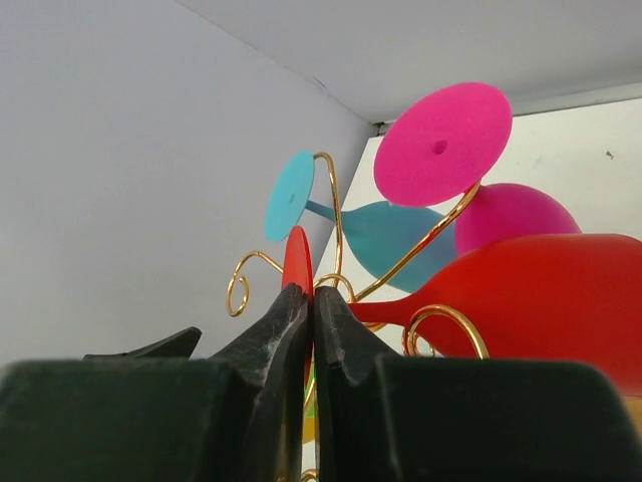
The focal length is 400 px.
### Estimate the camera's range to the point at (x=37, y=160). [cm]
63.9 centimeters.

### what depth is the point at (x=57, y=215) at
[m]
0.665 meters.

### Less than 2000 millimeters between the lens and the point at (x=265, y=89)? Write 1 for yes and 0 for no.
1

